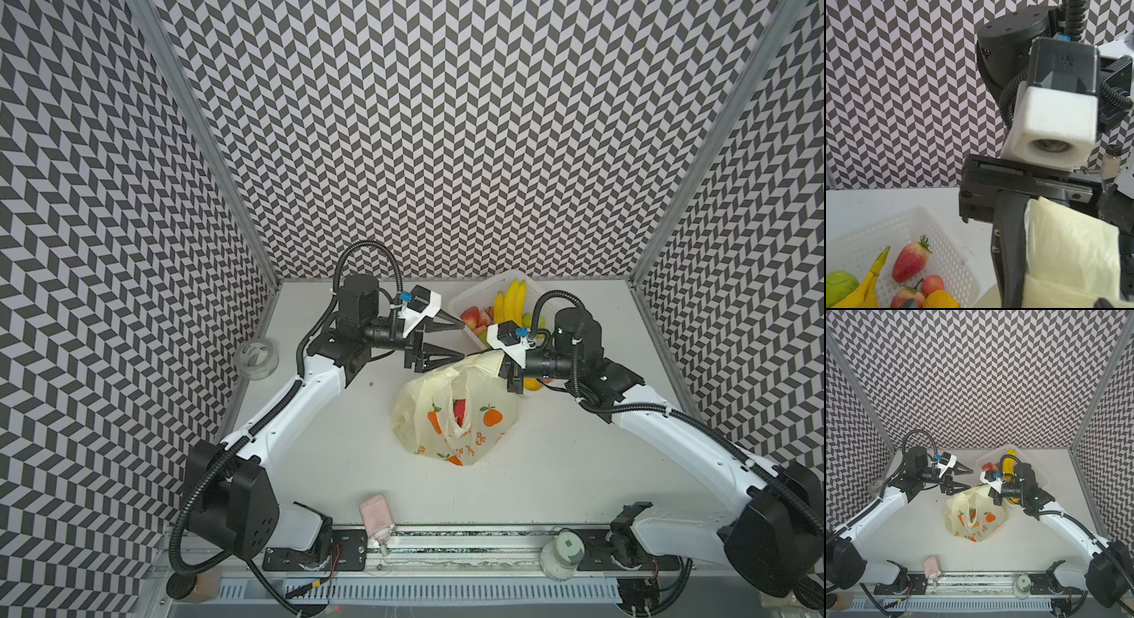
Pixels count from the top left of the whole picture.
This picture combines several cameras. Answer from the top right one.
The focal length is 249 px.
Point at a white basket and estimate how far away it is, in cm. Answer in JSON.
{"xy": [832, 252], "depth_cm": 42.6}
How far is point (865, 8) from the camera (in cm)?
55.5
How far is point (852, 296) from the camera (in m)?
0.351
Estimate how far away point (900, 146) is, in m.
0.723
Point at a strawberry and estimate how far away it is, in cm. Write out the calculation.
Pixel: (910, 259)
Edges: (903, 249), (921, 270)
Size in pixels = √((921 - 903)² + (270 - 249)²) = 28 px
Real size ≈ 4.9 cm
Depth = focal length · real size / size in pixels = 249 · 4.9 / 28 = 43.6 cm
